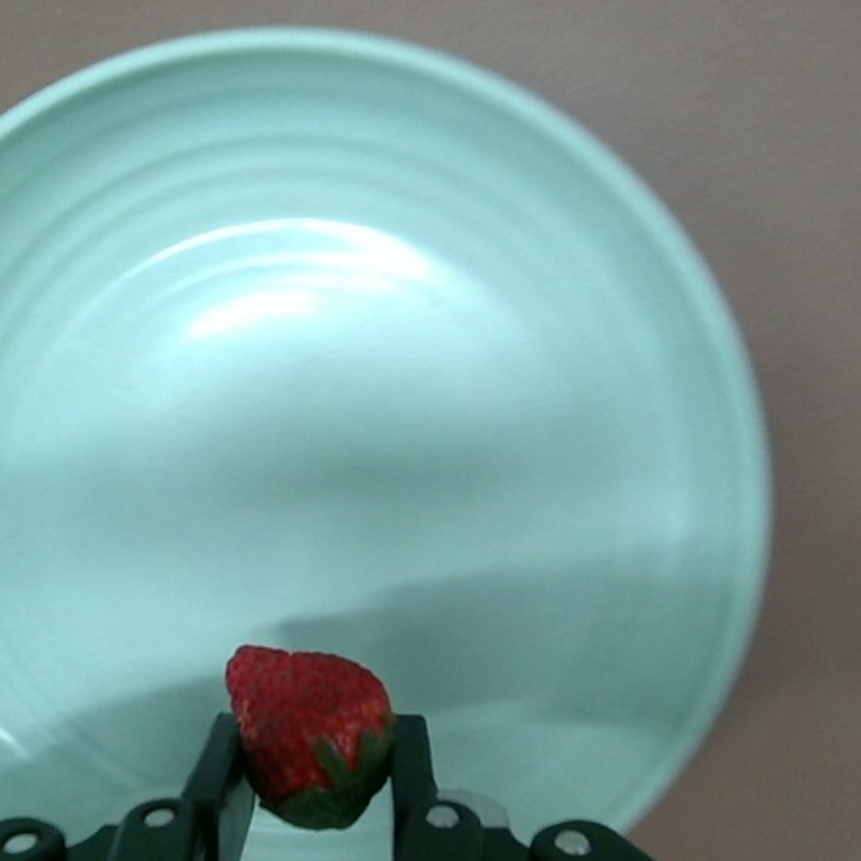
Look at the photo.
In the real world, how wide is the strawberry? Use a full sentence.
The strawberry measures 2.8 cm across.
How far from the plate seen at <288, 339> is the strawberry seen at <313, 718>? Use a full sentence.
In the real scene, the strawberry seen at <313, 718> and the plate seen at <288, 339> are separated by 8.3 cm, point to point.
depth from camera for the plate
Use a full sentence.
From the viewpoint of this photo, the plate is 17.1 cm away.
